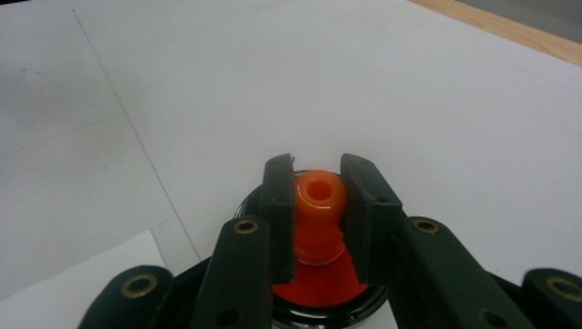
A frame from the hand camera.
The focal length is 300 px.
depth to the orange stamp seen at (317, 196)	9.8 centimeters.
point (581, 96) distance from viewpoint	20.0 centimeters.
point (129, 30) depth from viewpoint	26.6 centimeters.
